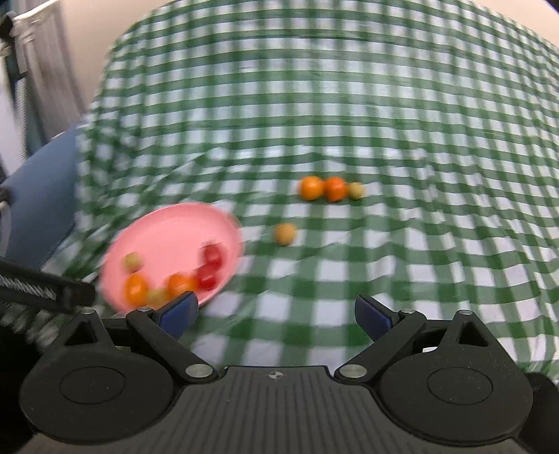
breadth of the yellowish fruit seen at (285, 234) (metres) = 0.03
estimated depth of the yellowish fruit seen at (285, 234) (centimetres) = 33
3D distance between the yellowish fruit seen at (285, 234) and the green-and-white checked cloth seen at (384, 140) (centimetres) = 33
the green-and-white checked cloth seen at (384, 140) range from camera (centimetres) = 49
